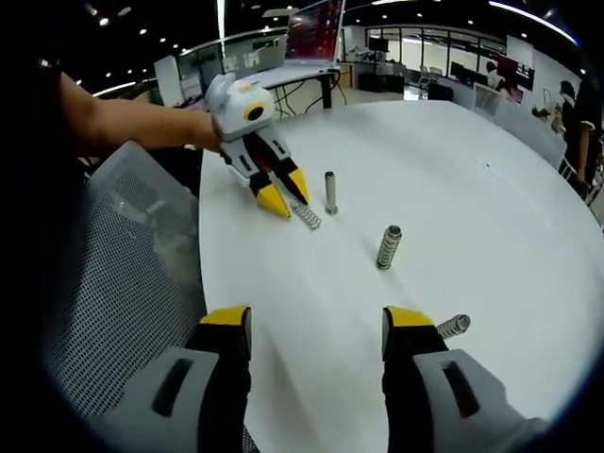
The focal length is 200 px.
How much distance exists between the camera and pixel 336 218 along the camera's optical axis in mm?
252

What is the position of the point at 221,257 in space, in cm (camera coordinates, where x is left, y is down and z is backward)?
(11.0, 4.1, -23.0)

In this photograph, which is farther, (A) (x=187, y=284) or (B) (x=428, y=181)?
(B) (x=428, y=181)

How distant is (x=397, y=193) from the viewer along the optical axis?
0.272m

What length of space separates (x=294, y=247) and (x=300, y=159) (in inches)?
7.99

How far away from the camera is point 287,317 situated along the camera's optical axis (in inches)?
6.83

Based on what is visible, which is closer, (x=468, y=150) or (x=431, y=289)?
(x=431, y=289)

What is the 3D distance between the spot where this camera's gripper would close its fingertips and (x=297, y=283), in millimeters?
74

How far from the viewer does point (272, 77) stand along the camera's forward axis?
421mm

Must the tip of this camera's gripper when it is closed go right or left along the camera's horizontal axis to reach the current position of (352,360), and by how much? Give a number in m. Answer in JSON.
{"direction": "right", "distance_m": 0.032}

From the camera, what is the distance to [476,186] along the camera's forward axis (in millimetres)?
270

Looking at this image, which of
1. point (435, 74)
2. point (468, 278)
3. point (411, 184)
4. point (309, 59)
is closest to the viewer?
point (468, 278)

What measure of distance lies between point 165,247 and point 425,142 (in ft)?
1.783

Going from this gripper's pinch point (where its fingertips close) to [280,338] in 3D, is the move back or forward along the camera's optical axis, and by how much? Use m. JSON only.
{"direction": "forward", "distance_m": 0.034}

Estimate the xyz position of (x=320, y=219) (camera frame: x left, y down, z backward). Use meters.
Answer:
(-0.013, -0.006, -0.254)

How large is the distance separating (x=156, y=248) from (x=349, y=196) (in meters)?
0.275

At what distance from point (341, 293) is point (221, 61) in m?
5.588

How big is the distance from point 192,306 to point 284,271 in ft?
0.421

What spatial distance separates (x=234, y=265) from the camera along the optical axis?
22.0 centimetres

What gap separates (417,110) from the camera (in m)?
0.566

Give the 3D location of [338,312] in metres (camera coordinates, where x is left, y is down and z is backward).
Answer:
(-0.026, 0.082, -0.172)

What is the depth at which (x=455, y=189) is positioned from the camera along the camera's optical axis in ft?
0.881

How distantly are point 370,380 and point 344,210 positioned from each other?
201mm

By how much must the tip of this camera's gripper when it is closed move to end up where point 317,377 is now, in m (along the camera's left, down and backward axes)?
(-0.002, 0.067, -0.006)

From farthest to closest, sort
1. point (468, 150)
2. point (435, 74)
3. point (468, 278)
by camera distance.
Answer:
1. point (435, 74)
2. point (468, 150)
3. point (468, 278)

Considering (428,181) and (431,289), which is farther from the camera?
(428,181)

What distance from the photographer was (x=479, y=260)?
0.585 ft
